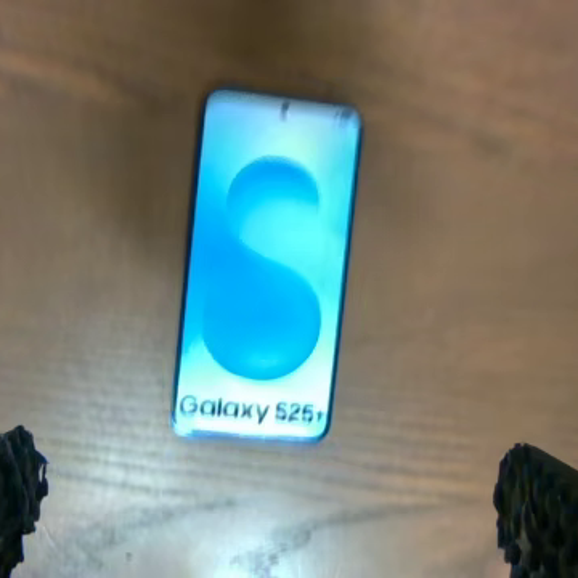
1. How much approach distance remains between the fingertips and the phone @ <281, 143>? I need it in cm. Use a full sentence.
In the pointing direction, the distance still to close between the jaws and the phone @ <281, 143> is 17.2cm.
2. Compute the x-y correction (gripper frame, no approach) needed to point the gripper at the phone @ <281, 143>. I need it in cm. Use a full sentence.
The in-plane displacement from the gripper axis to the phone @ <281, 143> amounts to 0.6cm to the right and 2.7cm up.
